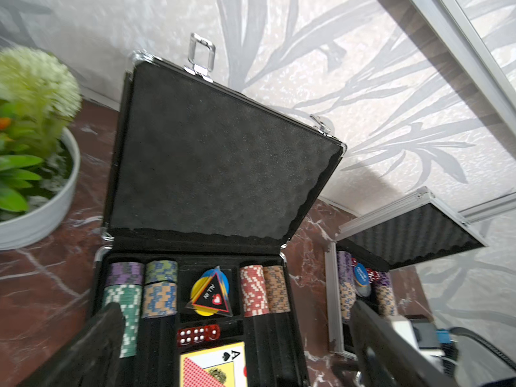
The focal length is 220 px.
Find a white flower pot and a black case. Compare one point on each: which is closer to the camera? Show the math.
White flower pot: at (19, 232), depth ≈ 19.5 cm
Black case: at (222, 171), depth ≈ 28.5 cm
Depths: 19.5 < 28.5
Closer to the camera: white flower pot
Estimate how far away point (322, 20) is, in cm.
32.4
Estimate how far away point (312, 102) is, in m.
0.43
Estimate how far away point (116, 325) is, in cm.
8.2
